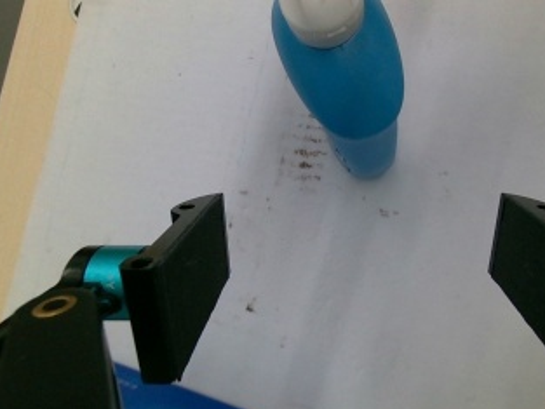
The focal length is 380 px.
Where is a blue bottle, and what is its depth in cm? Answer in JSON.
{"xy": [333, 33], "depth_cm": 14.6}
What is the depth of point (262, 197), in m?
0.338
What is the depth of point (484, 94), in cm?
31.4
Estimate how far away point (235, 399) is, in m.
0.329
